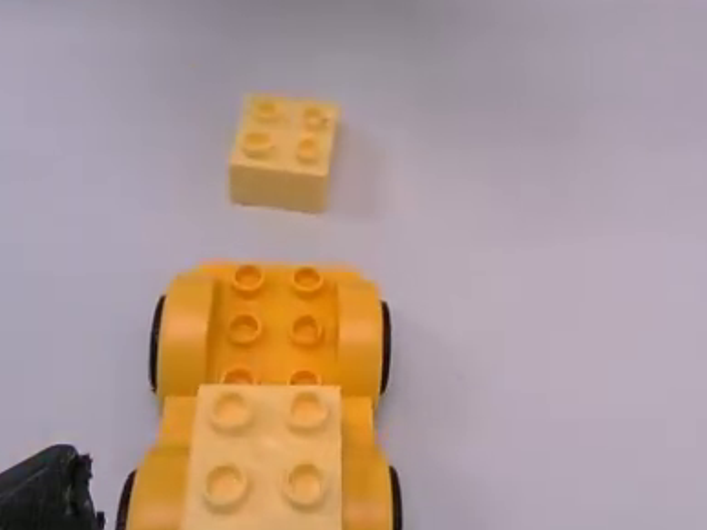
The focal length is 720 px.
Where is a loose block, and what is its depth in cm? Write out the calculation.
Location: (284, 152)
Edge pixels: (274, 207), (290, 98)
Size in pixels = sqrt((290 - 274)^2 + (207 - 98)^2) = 110 px
Physical size: about 3.9 cm
Depth = focal length * physical size / size in pixels = 720 * 3.9 / 110 = 25.5 cm
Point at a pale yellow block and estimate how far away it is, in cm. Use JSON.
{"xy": [260, 527], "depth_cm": 14.4}
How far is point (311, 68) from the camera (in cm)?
29.6
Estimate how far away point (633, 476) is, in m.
0.206
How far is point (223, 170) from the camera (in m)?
0.253
